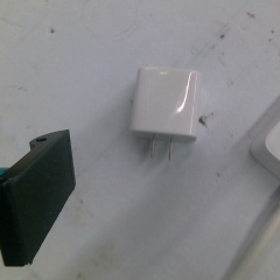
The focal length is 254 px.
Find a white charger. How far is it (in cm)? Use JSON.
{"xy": [166, 105], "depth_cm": 16.8}
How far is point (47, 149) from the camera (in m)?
0.085
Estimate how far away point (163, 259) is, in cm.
17.5
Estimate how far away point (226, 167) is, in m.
0.187
